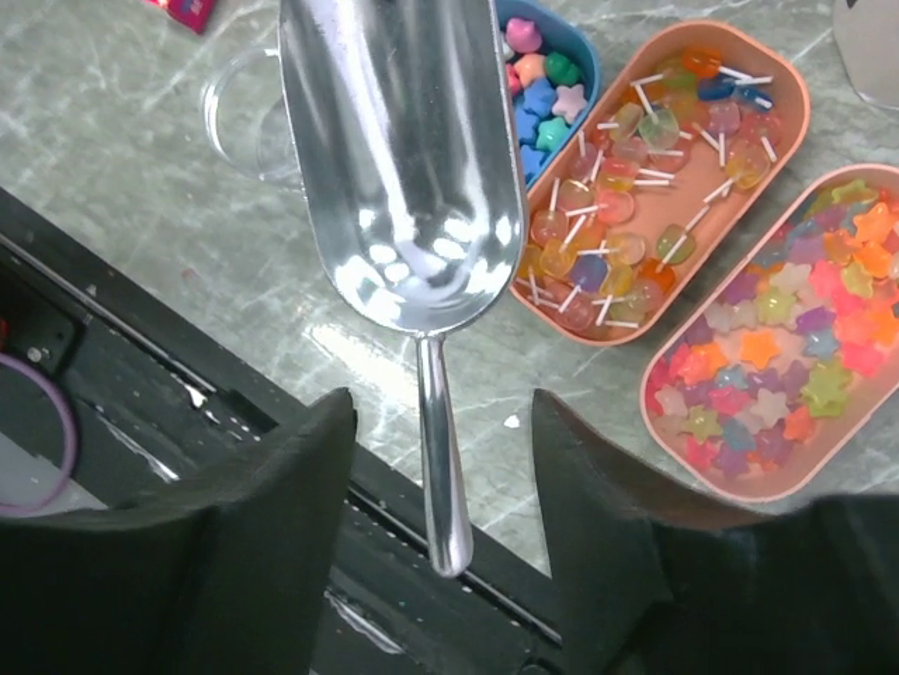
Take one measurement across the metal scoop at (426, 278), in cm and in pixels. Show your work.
Actual size ~ 5.0 cm
Opposite edges: (338, 293), (517, 264)
Size in pixels = sqrt((517 - 338)**2 + (293 - 264)**2) = 181 px
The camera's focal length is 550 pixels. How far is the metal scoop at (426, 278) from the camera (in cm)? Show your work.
Depth = focal length * actual size / size in pixels = 550 * 5.0 / 181 = 15.2 cm
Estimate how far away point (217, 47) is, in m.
0.416
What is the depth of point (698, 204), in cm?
33.4
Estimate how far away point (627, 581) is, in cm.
6.7
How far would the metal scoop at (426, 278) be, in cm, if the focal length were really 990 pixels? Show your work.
Depth = focal length * actual size / size in pixels = 990 * 5.0 / 181 = 27.3 cm
